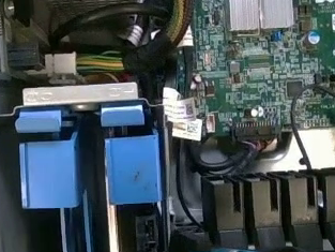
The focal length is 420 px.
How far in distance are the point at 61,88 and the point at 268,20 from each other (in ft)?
0.618

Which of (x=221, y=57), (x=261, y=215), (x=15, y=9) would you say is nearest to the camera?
(x=15, y=9)

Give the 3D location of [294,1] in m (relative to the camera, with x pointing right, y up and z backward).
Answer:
(0.089, 0.088, -0.312)

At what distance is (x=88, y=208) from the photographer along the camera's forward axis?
20.4 cm

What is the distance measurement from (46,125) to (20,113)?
1.3 cm

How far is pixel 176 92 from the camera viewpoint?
0.817 ft

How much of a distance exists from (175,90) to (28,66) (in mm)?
97

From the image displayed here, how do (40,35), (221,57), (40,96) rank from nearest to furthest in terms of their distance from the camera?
(40,96), (40,35), (221,57)

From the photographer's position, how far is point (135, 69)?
0.772 ft

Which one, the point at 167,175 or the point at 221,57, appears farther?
the point at 221,57

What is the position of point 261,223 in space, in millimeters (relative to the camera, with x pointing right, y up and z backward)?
(51, -53, -236)

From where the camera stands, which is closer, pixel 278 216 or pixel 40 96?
pixel 40 96

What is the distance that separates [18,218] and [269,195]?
134 millimetres

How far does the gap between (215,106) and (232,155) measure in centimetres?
3.8

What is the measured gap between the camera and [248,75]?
31.0cm

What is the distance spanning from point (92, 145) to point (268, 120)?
0.535 ft

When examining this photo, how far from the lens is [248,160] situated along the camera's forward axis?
30.0 cm

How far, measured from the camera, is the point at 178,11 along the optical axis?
8.89 inches

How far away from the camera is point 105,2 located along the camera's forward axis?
23.6 centimetres

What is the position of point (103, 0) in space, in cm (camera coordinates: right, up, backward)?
(-3.6, 7.0, -23.3)

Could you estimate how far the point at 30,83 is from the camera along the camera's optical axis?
20.0 centimetres

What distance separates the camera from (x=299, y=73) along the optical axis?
1.031 feet
